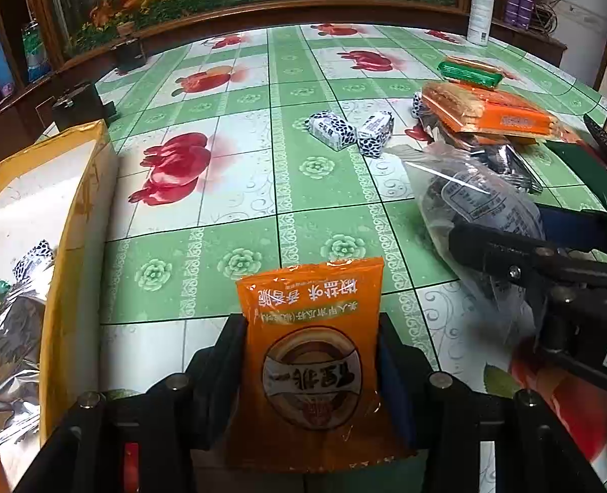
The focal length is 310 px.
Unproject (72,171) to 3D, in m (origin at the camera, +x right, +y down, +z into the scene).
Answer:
(-0.197, -0.063, 0.204)

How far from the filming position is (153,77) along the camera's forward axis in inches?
14.69

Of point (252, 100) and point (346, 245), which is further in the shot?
point (252, 100)

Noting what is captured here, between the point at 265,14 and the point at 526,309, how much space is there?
4.080 ft

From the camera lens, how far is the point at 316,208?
0.575 feet

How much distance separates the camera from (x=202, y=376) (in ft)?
0.27

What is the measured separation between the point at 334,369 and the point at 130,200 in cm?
17.6

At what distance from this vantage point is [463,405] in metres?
0.07

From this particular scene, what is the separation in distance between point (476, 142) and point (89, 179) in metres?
0.24

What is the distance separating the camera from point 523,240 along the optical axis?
90 mm

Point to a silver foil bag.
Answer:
(16,355)

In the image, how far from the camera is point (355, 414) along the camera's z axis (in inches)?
3.81

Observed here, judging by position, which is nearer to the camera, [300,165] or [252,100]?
[300,165]

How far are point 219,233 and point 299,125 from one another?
12.1cm

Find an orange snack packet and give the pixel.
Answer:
[311,350]

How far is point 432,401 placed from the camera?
0.230ft

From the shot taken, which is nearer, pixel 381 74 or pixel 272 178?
pixel 272 178

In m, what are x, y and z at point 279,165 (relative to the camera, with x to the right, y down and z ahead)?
(-0.017, -0.055, 0.203)

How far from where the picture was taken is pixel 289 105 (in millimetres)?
260

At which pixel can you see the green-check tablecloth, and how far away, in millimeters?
[261,143], 223 millimeters
